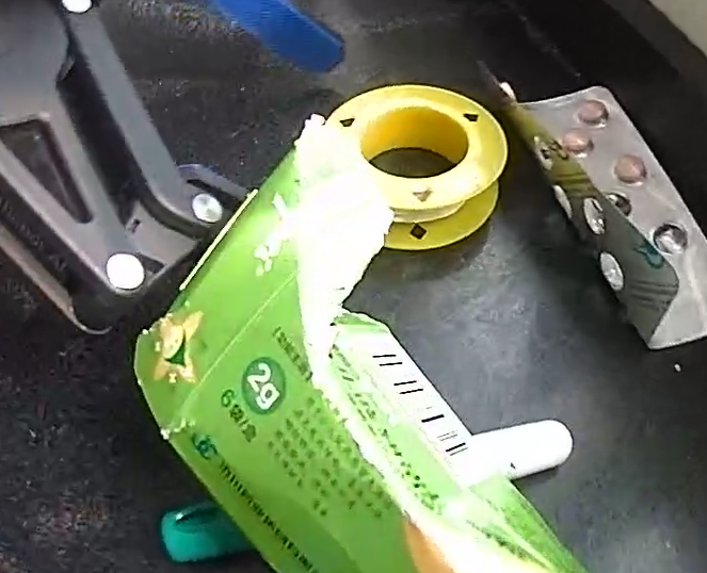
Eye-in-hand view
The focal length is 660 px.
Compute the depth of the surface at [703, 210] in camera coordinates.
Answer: It's roughly 20 centimetres from the lens.
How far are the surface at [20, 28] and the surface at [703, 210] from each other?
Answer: I get 21 centimetres.
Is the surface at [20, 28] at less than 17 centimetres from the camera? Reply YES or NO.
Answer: YES
